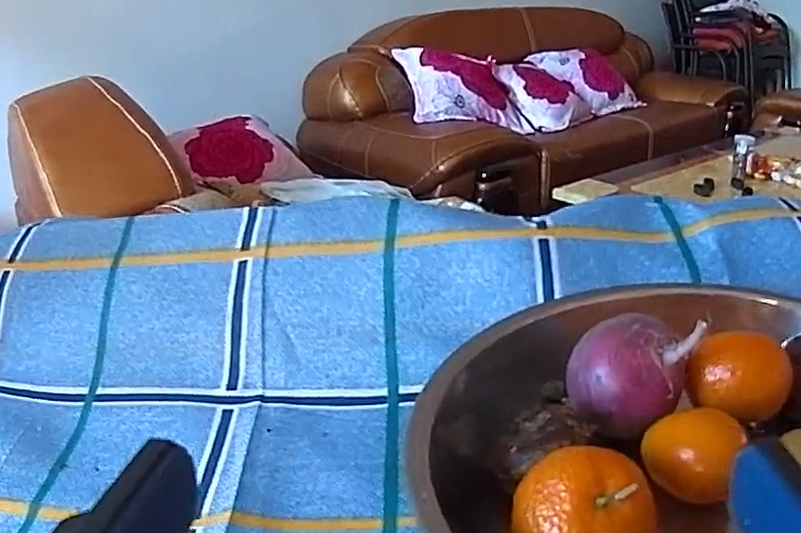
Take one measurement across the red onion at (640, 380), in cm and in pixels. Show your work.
Physical size ≈ 4.7 cm
Edges: (574, 347), (678, 399)
Size in the image = √((678 − 574)² + (399 − 347)²) = 116 px
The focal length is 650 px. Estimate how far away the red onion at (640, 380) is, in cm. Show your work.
Depth = focal length × physical size / size in the image = 650 × 4.7 / 116 = 26.3 cm
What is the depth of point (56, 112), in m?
1.152
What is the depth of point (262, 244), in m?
0.333
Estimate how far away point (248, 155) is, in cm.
188.0
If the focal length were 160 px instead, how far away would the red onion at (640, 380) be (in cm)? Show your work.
Depth = focal length × physical size / size in the image = 160 × 4.7 / 116 = 6.5 cm
